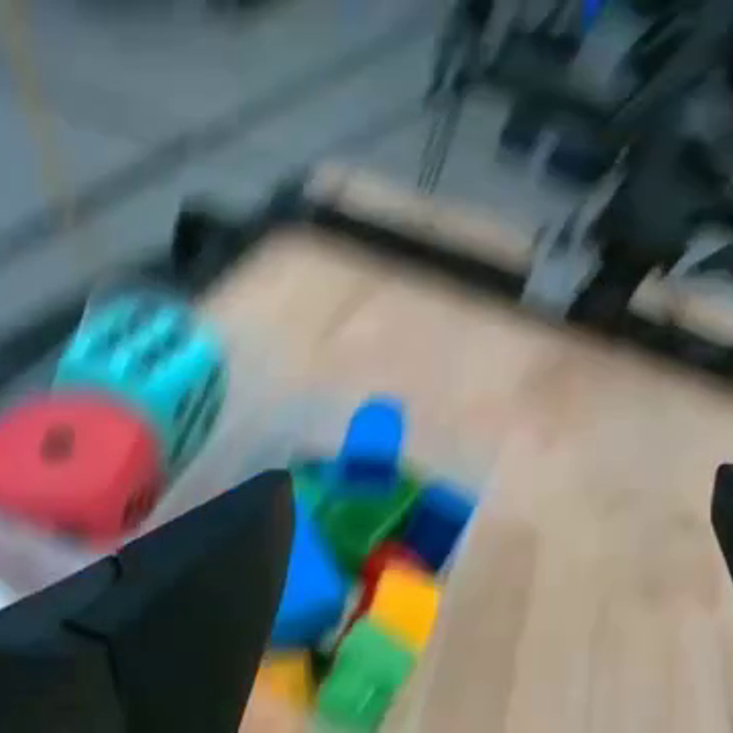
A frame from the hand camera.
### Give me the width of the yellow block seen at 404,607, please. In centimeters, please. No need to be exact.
Close to 3 cm.

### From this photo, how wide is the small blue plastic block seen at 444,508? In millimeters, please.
It measures about 30 mm.

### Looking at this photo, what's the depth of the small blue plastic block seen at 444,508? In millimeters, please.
Somewhere near 358 mm.

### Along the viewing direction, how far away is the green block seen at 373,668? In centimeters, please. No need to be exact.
27 cm from the camera.

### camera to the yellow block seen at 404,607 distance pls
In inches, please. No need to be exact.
It's roughly 12 in from the lens.

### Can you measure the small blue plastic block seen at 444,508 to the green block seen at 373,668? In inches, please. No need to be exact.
Estimated: 4 in.

